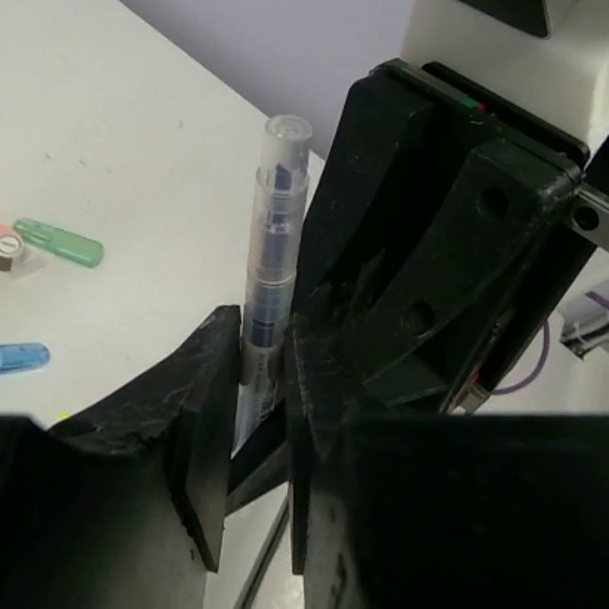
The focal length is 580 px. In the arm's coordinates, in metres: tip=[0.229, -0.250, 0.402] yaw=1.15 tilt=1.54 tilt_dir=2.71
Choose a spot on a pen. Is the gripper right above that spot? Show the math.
Pen: at (271, 224)
Where the gripper would land: (259, 323)
Offset right in the image ≈ -0.015 m (measured in the arm's xy plane; from this camera angle, the point appears right of the landing spot)
Offset up in the image ≈ -0.003 m
Image right, in the arm's axes = (cos(yaw), sin(yaw)) = (cos(1.15), sin(1.15)) = (0.408, 0.913)
Image up, in the arm's axes = (-sin(yaw), cos(yaw)) = (-0.913, 0.408)
Move = offset right * image right + offset up * image up = -0.015 * (0.408, 0.913) + (-0.003) * (-0.913, 0.408) = (-0.003, -0.015) m
New position = tip + move = (0.229, -0.250) + (-0.003, -0.015) = (0.226, -0.265) m
Distance to move = sqrt((-0.003)^2 + (-0.015)^2) = 0.015 m
Lined up (within 0.02 m)? 0.015 < 0.02, so yes
